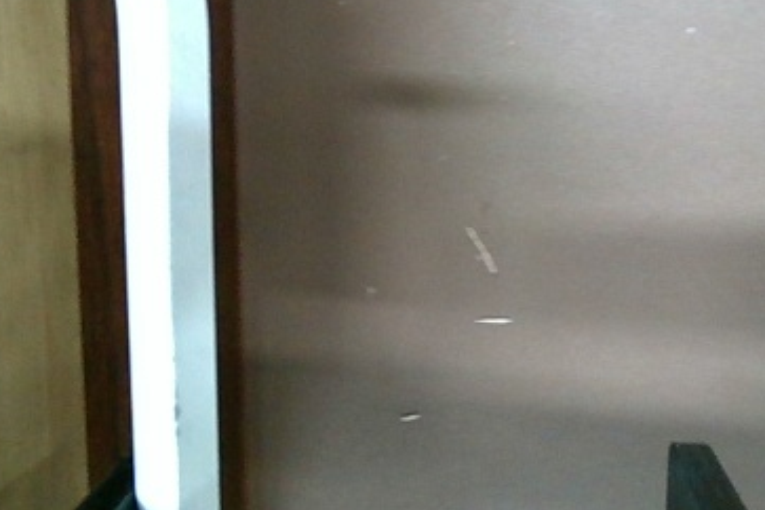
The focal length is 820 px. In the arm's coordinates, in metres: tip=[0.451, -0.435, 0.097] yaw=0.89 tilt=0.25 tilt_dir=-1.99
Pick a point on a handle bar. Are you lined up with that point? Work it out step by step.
Handle bar: at (167, 270)
Spot straight below the gripper: (528, 294)
Offset right in the picture ~ -0.026 m
Offset up in the picture ~ 0.051 m
Picture right, in the arm's axes = (cos(yaw), sin(yaw)) = (cos(0.89), sin(0.89)) = (0.629, 0.777)
Picture up, in the arm's axes = (-sin(yaw), cos(yaw)) = (-0.777, 0.629)
Move = offset right * picture right + offset up * picture up = -0.026 * (0.629, 0.777) + 0.051 * (-0.777, 0.629) = (-0.056, 0.012) m
Goal = tip + move = (0.451, -0.435) + (-0.056, 0.012) = (0.395, -0.423) m
Length of the move = sqrt((-0.056)**2 + 0.012**2) = 0.057 m
Lined up (within 0.02 m)? 0.057 >= 0.02, so no
